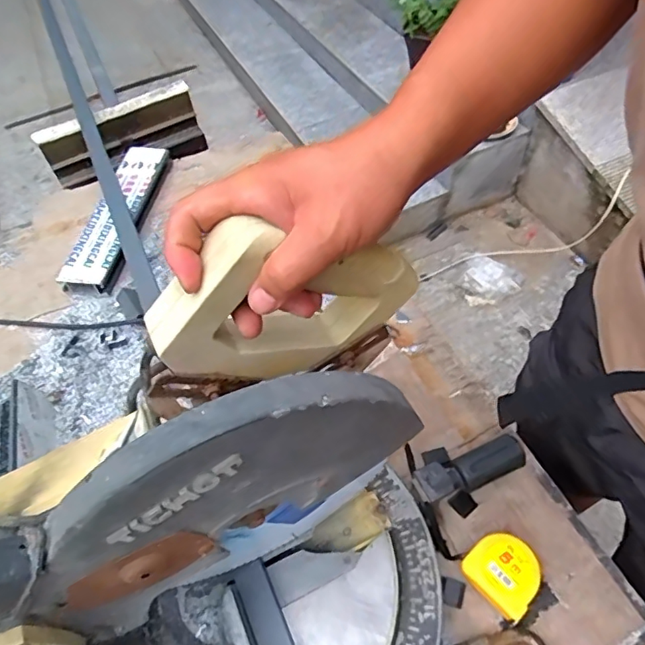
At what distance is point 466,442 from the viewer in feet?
2.114

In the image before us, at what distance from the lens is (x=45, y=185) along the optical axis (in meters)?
2.174

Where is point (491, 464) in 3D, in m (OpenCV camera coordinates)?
(0.181, 0.153, 0.571)

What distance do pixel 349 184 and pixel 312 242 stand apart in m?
0.039

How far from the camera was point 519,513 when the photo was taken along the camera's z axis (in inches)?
23.42

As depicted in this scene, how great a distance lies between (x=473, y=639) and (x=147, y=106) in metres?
1.029

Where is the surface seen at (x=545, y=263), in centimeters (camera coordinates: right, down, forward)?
(70.5, -18.8, 168.5)

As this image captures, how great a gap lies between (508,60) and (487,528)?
469 millimetres

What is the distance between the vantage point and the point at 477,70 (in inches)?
13.05

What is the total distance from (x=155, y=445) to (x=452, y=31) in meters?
0.313

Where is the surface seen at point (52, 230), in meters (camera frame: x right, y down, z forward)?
(-0.471, -0.160, 0.931)

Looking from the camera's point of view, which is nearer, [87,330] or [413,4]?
[87,330]

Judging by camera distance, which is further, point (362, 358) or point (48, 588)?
point (362, 358)

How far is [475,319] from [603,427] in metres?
1.040

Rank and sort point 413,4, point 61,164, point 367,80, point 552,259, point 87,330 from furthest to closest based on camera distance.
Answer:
point 367,80 > point 552,259 > point 413,4 > point 61,164 > point 87,330

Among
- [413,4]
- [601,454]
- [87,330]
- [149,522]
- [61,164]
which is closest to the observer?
[149,522]

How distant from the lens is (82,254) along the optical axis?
33.17 inches

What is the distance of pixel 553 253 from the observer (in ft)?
5.544

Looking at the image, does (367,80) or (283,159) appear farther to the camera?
(367,80)

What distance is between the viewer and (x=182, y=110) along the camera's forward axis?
1076 mm

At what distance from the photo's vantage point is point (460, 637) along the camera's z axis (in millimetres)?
526

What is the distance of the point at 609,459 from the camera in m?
0.590

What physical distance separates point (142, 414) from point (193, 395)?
0.055m
